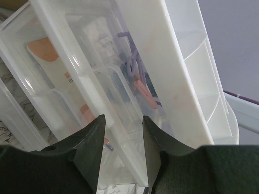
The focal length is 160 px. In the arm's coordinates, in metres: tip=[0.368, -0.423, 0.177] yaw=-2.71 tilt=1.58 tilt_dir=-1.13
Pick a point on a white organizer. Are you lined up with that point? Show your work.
White organizer: at (162, 72)
Where the gripper would land if lowered straight down: (123, 119)
Gap right in the picture ~ -0.026 m (measured parallel to the ground, though from here the point appears right of the landing spot)
Gap up in the picture ~ 0.010 m
Picture right, in the arm's axes = (cos(yaw), sin(yaw)) = (cos(-2.71), sin(-2.71)) = (-0.908, -0.418)
Picture up, in the arm's axes = (-sin(yaw), cos(yaw)) = (0.418, -0.908)
Move = gap right * picture right + gap up * picture up = -0.026 * (-0.908, -0.418) + 0.010 * (0.418, -0.908) = (0.028, 0.002) m
New position = tip + move = (0.368, -0.423) + (0.028, 0.002) = (0.396, -0.421) m
Distance to move = sqrt(0.028**2 + 0.002**2) = 0.028 m
Lined up (within 0.02 m)? 0.028 >= 0.02, so no
